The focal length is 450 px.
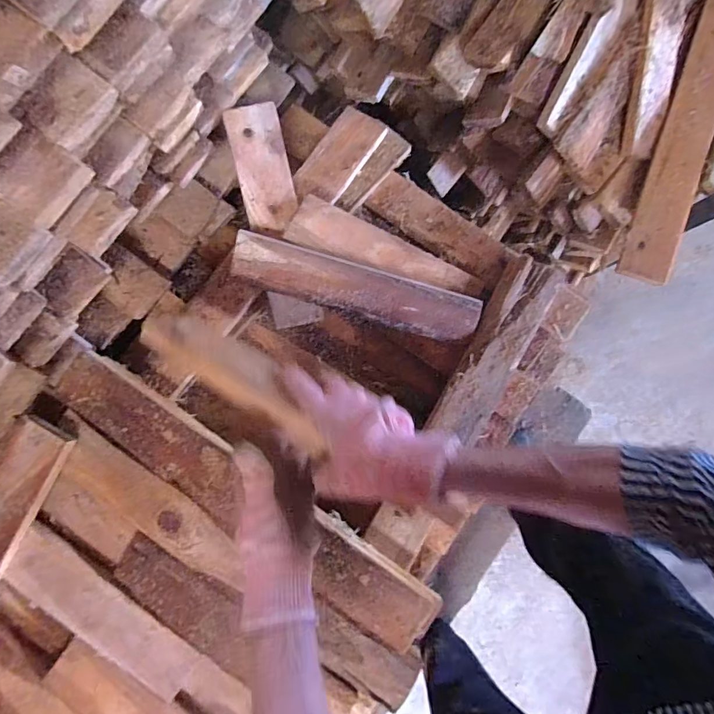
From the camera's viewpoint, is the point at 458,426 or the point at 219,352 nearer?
the point at 219,352

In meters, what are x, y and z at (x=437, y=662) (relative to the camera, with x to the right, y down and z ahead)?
(0.138, 0.511, 0.806)

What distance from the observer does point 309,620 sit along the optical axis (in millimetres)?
401

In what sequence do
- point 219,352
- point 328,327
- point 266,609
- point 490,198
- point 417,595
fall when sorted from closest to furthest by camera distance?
1. point 266,609
2. point 219,352
3. point 417,595
4. point 328,327
5. point 490,198

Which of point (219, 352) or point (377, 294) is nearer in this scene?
point (219, 352)

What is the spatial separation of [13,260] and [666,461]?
1.728 ft

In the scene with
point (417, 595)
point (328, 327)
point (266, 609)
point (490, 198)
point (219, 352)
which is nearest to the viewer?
point (266, 609)

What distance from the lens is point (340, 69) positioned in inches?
28.23

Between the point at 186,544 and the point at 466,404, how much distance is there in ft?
1.212

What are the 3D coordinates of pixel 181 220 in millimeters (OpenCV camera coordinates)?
(-227, -180, 576)

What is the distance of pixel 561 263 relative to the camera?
952 mm

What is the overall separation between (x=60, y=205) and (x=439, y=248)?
44.0 centimetres

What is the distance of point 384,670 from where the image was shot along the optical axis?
53.1cm

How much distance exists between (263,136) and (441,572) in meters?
1.055

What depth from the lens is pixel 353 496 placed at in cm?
38.4

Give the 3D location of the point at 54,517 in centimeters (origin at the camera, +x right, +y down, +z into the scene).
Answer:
(-36.4, 19.0, 57.0)

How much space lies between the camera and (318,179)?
1.925 ft

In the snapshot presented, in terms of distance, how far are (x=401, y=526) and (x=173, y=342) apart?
1.128 ft

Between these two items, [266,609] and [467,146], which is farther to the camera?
[467,146]

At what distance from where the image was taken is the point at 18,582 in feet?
1.808

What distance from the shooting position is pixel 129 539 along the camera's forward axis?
56.7 centimetres

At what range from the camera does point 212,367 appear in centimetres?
44.0

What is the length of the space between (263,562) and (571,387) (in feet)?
4.970
